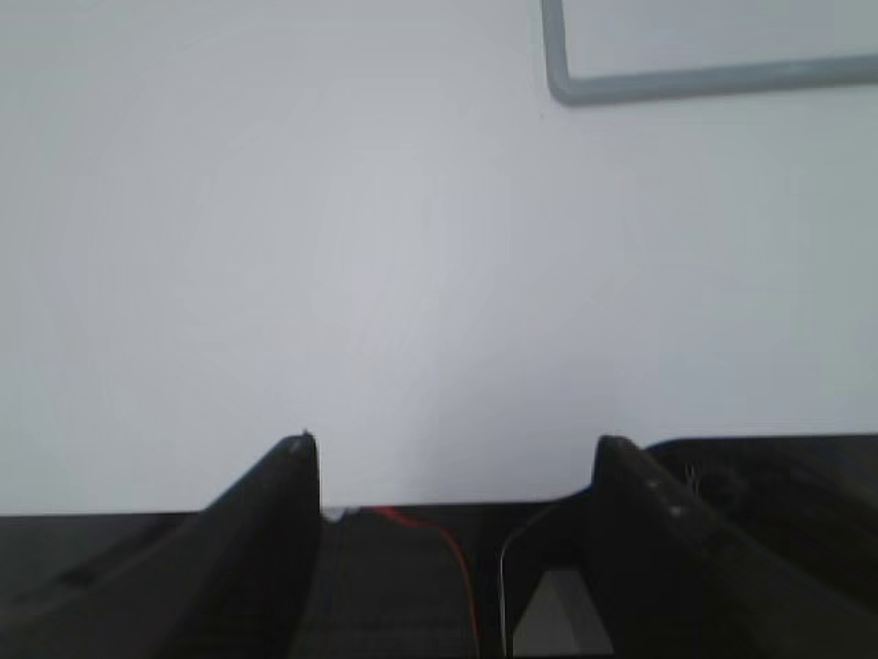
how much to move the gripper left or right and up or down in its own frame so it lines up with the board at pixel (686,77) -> The alignment correction needed for the board at pixel (686,77) in the gripper's frame is 0.105 m to the right and 0.064 m up.
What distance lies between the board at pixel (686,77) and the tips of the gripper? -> From the fingertips, the distance to the board at pixel (686,77) comes to 0.250 m.
